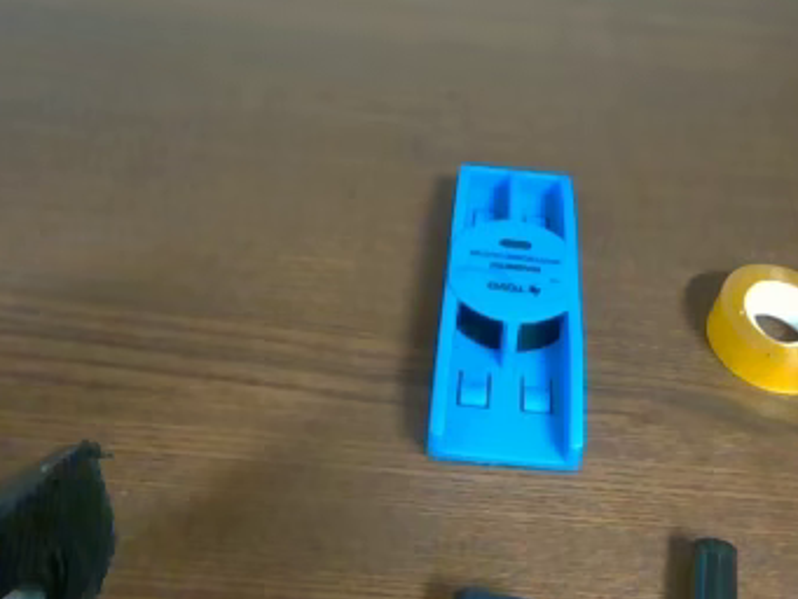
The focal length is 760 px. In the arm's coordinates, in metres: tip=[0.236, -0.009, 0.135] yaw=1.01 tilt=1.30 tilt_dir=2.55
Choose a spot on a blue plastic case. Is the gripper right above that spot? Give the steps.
Blue plastic case: at (506, 382)
Going straight down, the gripper lands: below the picture
Offset right in the picture ≈ 0.023 m
Offset up in the picture ≈ 0.119 m
Picture right, in the arm's axes = (cos(yaw), sin(yaw)) = (cos(1.01), sin(1.01)) = (0.532, 0.847)
Picture up, in the arm's axes = (-sin(yaw), cos(yaw)) = (-0.847, 0.532)
Move = offset right * picture right + offset up * picture up = 0.023 * (0.532, 0.847) + 0.119 * (-0.847, 0.532) = (-0.089, 0.083) m
Goal = tip + move = (0.236, -0.009) + (-0.089, 0.083) = (0.147, 0.074) m
Length of the move = sqrt((-0.089)^2 + 0.083^2) = 0.122 m
Lined up (within 0.02 m)? 0.122 >= 0.02, so no
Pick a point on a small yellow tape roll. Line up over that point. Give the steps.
Small yellow tape roll: at (766, 291)
Going straight down, the gripper lands: below the picture
Offset right in the picture ≈ 0.133 m
Offset up in the picture ≈ 0.170 m
Picture right, in the arm's axes = (cos(yaw), sin(yaw)) = (cos(1.01), sin(1.01)) = (0.532, 0.847)
Picture up, in the arm's axes = (-sin(yaw), cos(yaw)) = (-0.847, 0.532)
Move = offset right * picture right + offset up * picture up = 0.133 * (0.532, 0.847) + 0.170 * (-0.847, 0.532) = (-0.073, 0.203) m
Goal = tip + move = (0.236, -0.009) + (-0.073, 0.203) = (0.163, 0.194) m
Length of the move = sqrt((-0.073)^2 + 0.203^2) = 0.216 m
Already lined up (within 0.02 m)? 0.216 >= 0.02, so no
